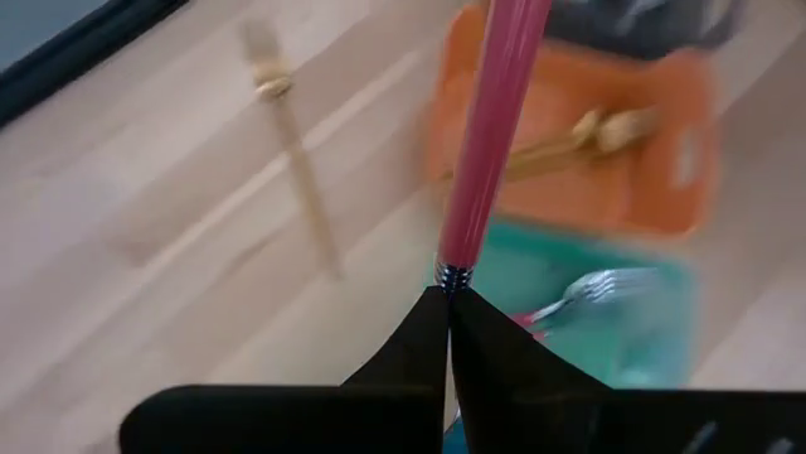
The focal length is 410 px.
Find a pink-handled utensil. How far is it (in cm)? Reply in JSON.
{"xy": [516, 18], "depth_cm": 8.1}
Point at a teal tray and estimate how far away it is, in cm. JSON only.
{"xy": [622, 339], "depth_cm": 34.5}
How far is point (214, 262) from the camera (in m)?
0.311
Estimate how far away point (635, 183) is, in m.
0.350
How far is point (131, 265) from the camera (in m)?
0.304
